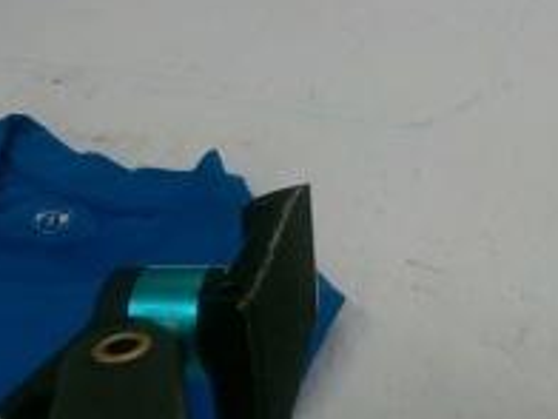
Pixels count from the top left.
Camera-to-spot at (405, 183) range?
About 0.226 m
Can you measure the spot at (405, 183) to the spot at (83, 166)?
About 0.139 m
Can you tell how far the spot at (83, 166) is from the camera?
About 0.282 m
